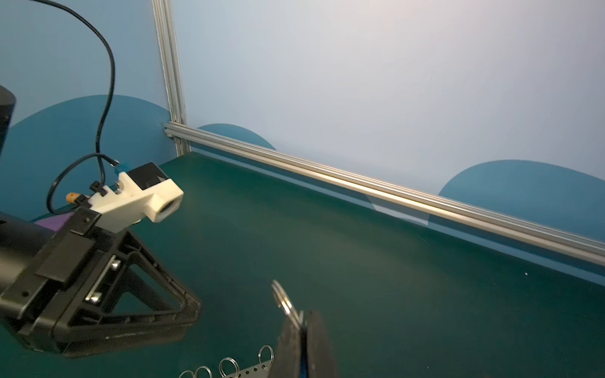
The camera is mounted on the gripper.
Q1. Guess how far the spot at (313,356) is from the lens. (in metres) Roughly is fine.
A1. 0.07m.

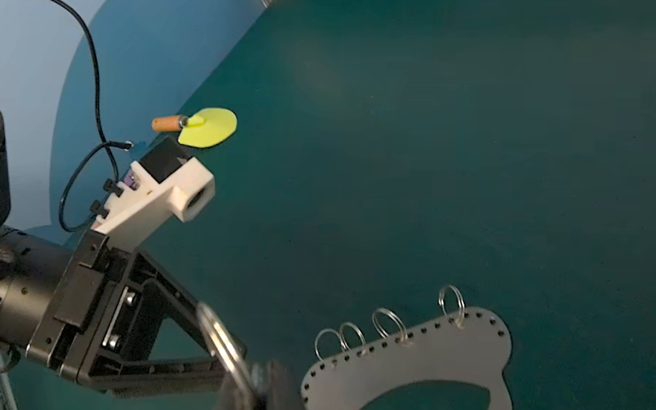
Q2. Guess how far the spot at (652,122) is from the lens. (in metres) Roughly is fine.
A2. 0.38m.

